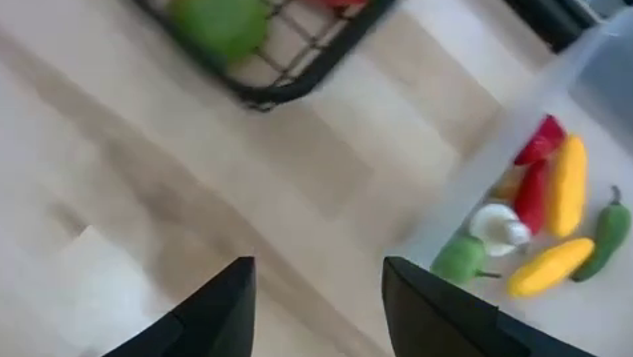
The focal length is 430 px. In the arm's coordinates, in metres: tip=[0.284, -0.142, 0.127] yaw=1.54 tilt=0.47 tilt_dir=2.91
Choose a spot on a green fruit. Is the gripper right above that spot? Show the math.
Green fruit: pixel (218, 8)
Going straight down, the gripper lands at: (283, 262)
Offset right in the picture ≈ -0.035 m
Offset up in the picture ≈ 0.122 m
Picture right, in the arm's axes = (cos(yaw), sin(yaw)) = (cos(1.54), sin(1.54)) = (0.031, 1.000)
Picture up, in the arm's axes = (-sin(yaw), cos(yaw)) = (-1.000, 0.031)
Move = offset right · picture right + offset up · picture up = -0.035 · (0.031, 1.000) + 0.122 · (-1.000, 0.031) = (-0.123, -0.031) m
New position = tip + move = (0.284, -0.142) + (-0.123, -0.031) = (0.161, -0.173) m
Length of the move = √((-0.123)² + (-0.031)²) = 0.127 m
Lined up (within 0.02 m)? 0.127 ≥ 0.02, so no
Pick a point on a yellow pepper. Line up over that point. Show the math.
Yellow pepper: pixel (559, 261)
Going straight down, the gripper lands at: (283, 262)
Offset right in the picture ≈ 0.161 m
Offset up in the picture ≈ 0.000 m
Picture right, in the arm's axes = (cos(yaw), sin(yaw)) = (cos(1.54), sin(1.54)) = (0.031, 1.000)
Picture up, in the arm's axes = (-sin(yaw), cos(yaw)) = (-1.000, 0.031)
Move = offset right · picture right + offset up · picture up = 0.161 · (0.031, 1.000) + 0.000 · (-1.000, 0.031) = (0.005, 0.161) m
New position = tip + move = (0.284, -0.142) + (0.005, 0.161) = (0.289, 0.019) m
Length of the move = √(0.005² + 0.161²) = 0.161 m
Lined up before the move (within 0.02 m)? 0.161 ≥ 0.02, so no
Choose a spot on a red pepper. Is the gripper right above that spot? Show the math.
Red pepper: pixel (549, 136)
Going straight down, the gripper lands at: (283, 262)
Offset right in the picture ≈ 0.154 m
Offset up in the picture ≈ 0.072 m
Picture right, in the arm's axes = (cos(yaw), sin(yaw)) = (cos(1.54), sin(1.54)) = (0.031, 1.000)
Picture up, in the arm's axes = (-sin(yaw), cos(yaw)) = (-1.000, 0.031)
Move = offset right · picture right + offset up · picture up = 0.154 · (0.031, 1.000) + 0.072 · (-1.000, 0.031) = (-0.067, 0.156) m
New position = tip + move = (0.284, -0.142) + (-0.067, 0.156) = (0.217, 0.014) m
Length of the move = √((-0.067)² + 0.156²) = 0.170 m
Lined up (within 0.02 m)? 0.170 ≥ 0.02, so no
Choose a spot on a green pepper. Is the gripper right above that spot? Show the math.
Green pepper: pixel (615, 217)
Going straight down, the gripper lands at: (283, 262)
Offset right in the picture ≈ 0.202 m
Offset up in the picture ≈ 0.026 m
Picture right, in the arm's axes = (cos(yaw), sin(yaw)) = (cos(1.54), sin(1.54)) = (0.031, 1.000)
Picture up, in the arm's axes = (-sin(yaw), cos(yaw)) = (-1.000, 0.031)
Move = offset right · picture right + offset up · picture up = 0.202 · (0.031, 1.000) + 0.026 · (-1.000, 0.031) = (-0.020, 0.203) m
New position = tip + move = (0.284, -0.142) + (-0.020, 0.203) = (0.264, 0.061) m
Length of the move = √((-0.020)² + 0.203²) = 0.204 m
Lined up (within 0.02 m)? 0.204 ≥ 0.02, so no
